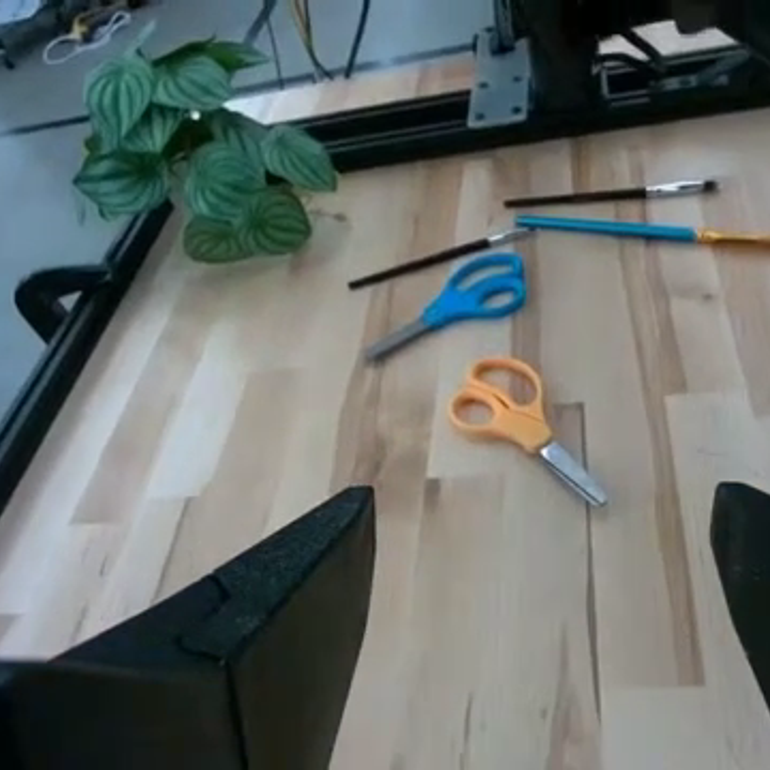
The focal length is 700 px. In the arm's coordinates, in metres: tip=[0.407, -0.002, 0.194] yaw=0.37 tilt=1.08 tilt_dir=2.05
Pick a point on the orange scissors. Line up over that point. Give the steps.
Orange scissors: at (514, 424)
Spot straight below the gripper: below the image
Gap right in the image ≈ -0.033 m
Gap up in the image ≈ 0.180 m
Image right, in the arm's axes = (cos(yaw), sin(yaw)) = (cos(0.37), sin(0.37)) = (0.932, 0.362)
Image up, in the arm's axes = (-sin(yaw), cos(yaw)) = (-0.362, 0.932)
Move = gap right × image right + gap up × image up = -0.033 × (0.932, 0.362) + 0.180 × (-0.362, 0.932) = (-0.096, 0.156) m
Target = tip + move = (0.407, -0.002) + (-0.096, 0.156) = (0.311, 0.154) m
Length of the move = √((-0.096)² + 0.156²) = 0.183 m
Lined up before moving (within 0.02 m)? 0.183 ≥ 0.02, so no
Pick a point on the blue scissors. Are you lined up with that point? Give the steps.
Blue scissors: at (486, 298)
Spot straight below the gripper: below the image
Gap right in the image ≈ -0.049 m
Gap up in the image ≈ 0.291 m
Image right, in the arm's axes = (cos(yaw), sin(yaw)) = (cos(0.37), sin(0.37)) = (0.932, 0.362)
Image up, in the arm's axes = (-sin(yaw), cos(yaw)) = (-0.362, 0.932)
Move = gap right × image right + gap up × image up = -0.049 × (0.932, 0.362) + 0.291 × (-0.362, 0.932) = (-0.151, 0.253) m
Target = tip + move = (0.407, -0.002) + (-0.151, 0.253) = (0.256, 0.251) m
Length of the move = √((-0.151)² + 0.253²) = 0.295 m
Lined up (within 0.02 m)? 0.295 ≥ 0.02, so no
